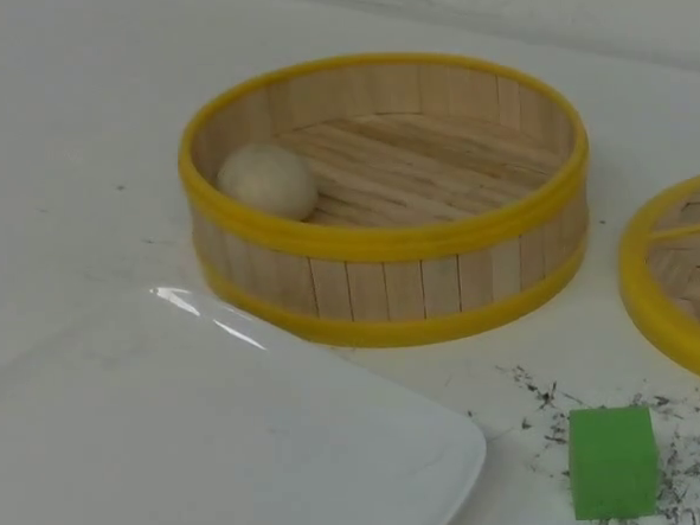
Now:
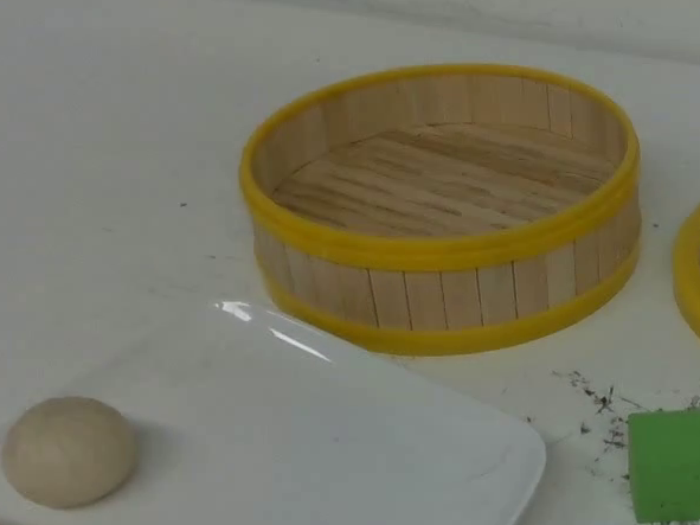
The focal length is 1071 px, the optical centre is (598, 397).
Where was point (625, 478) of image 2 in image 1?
[566, 474]
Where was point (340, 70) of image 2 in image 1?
[287, 55]
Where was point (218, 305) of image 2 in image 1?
[153, 291]
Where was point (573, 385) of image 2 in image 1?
[516, 380]
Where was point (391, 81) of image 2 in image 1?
[338, 68]
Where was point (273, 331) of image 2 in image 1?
[209, 319]
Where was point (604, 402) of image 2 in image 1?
[546, 398]
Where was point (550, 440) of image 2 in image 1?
[490, 435]
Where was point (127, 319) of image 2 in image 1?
[58, 303]
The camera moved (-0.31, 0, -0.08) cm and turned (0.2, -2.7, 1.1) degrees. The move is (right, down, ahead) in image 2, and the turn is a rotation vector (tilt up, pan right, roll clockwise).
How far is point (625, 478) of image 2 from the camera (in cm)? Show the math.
In image 1: (566, 474)
Lens distortion: small
With the camera's turn undone = (566, 474) rotated by (-0.2, 2.7, -1.1) degrees = (618, 478)
Parallax in x = 618 - 625 = -7 px, too small to triangulate
Depth ≈ 48.2 cm
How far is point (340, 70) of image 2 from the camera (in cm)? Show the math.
In image 1: (287, 55)
Lens distortion: small
With the camera's turn undone = (287, 55) rotated by (-0.2, 2.7, -1.1) degrees = (335, 69)
Parallax in x = 335 - 340 = -5 px, too small to triangulate
Depth ≈ 84.0 cm
